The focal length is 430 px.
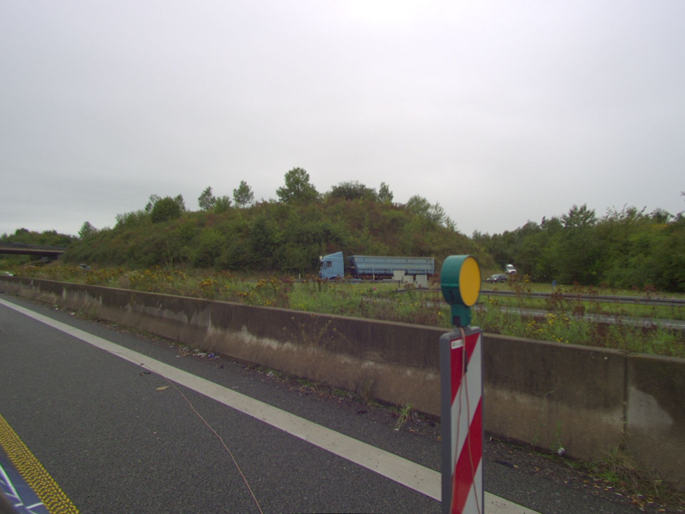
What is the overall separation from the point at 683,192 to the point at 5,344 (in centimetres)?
4025

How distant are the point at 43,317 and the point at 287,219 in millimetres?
59147

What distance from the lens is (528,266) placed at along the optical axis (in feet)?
157

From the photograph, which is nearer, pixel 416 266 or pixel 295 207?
pixel 416 266

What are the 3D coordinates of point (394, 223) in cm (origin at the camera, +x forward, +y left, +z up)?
(7326, -888, 556)

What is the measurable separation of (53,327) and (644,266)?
3489 centimetres

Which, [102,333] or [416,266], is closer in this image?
[102,333]

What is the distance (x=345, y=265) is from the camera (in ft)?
163

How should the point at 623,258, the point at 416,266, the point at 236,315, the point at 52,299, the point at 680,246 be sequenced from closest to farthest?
the point at 236,315, the point at 52,299, the point at 680,246, the point at 623,258, the point at 416,266

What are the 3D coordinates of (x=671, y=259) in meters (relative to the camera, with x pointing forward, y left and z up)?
(28.18, -21.58, -0.17)

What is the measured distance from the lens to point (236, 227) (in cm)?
6692

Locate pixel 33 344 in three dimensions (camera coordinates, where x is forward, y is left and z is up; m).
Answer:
(7.78, 5.67, -1.56)

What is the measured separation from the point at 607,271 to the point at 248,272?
4324cm

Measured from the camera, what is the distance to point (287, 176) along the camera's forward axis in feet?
261

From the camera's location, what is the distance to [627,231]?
3727cm

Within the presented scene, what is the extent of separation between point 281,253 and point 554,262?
1354 inches

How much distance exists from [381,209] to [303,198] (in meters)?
14.8

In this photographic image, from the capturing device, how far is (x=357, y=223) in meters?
67.5

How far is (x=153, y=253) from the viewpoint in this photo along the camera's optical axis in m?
72.8

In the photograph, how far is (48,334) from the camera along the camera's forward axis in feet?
28.7

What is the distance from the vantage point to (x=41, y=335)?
343 inches

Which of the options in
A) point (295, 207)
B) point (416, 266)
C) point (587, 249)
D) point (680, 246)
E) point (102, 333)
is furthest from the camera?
point (295, 207)
